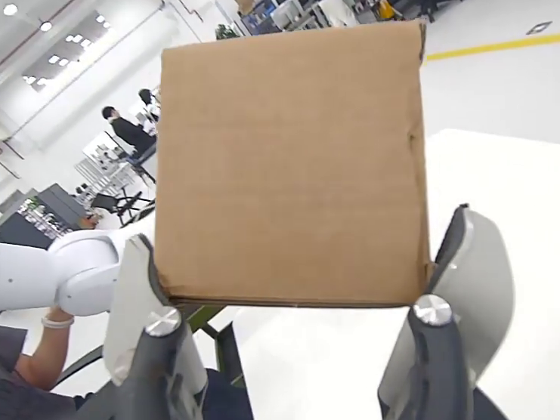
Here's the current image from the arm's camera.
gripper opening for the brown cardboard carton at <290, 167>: 7.9 centimetres
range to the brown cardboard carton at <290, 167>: 10.3 centimetres
